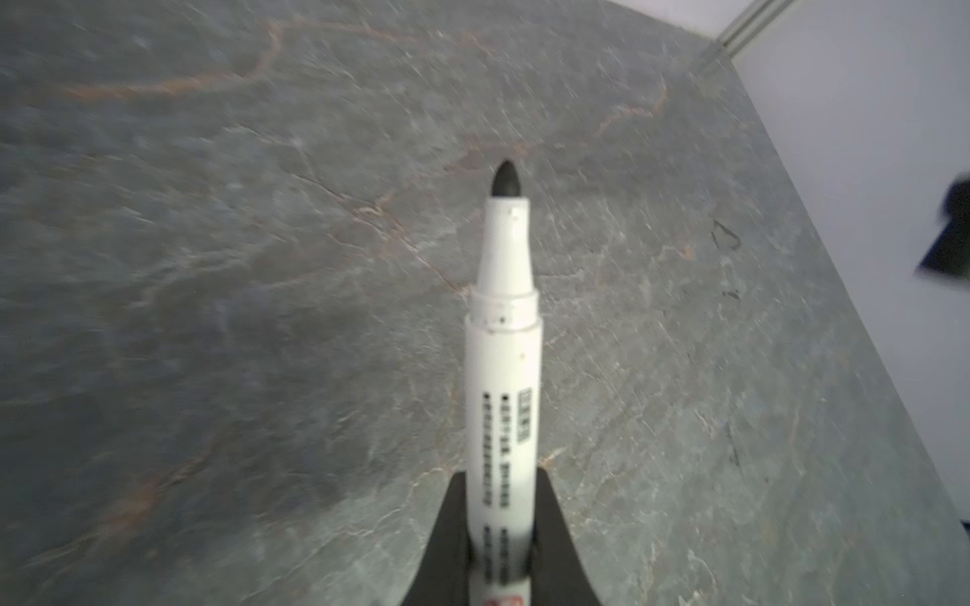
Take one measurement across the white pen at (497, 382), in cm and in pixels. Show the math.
Actual size ≈ 1.3 cm
Edges: (465, 382), (539, 383)
Size in pixels = √((539 - 465)² + (383 - 382)²) = 74 px
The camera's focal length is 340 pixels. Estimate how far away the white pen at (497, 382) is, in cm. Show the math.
Depth = focal length · actual size / size in pixels = 340 · 1.3 / 74 = 6.0 cm
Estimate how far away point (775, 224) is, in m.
0.410
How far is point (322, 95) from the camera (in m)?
0.202
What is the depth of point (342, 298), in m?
0.172
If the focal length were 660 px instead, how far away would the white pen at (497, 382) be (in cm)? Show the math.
Depth = focal length · actual size / size in pixels = 660 · 1.3 / 74 = 11.6 cm
